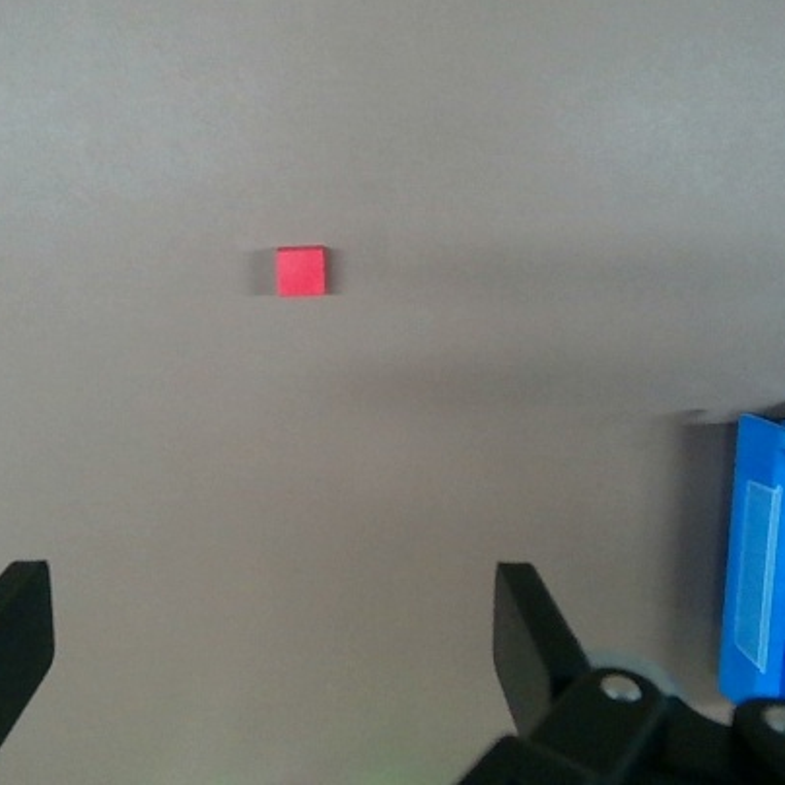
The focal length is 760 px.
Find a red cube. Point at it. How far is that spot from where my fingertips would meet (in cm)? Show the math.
Where the fingertips would meet: pixel (275, 611), depth ~ 16.4 cm
Red cube: pixel (302, 265), depth ~ 56.3 cm
Ahead = object depth - fingertip depth = 56.3 - 16.4 = 39.9 cm
Right of the fingertips ~ -0.5 cm
Down from the fingertips ~ -10.8 cm
Straight-line distance = sqrt(ahead**2 + right**2 + down**2) = sqrt(39.9**2 + (-0.5)**2 + (-10.8)**2) = 41.3 cm
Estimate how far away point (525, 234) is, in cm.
59.0
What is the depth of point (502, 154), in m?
0.58
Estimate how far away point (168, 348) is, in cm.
60.4
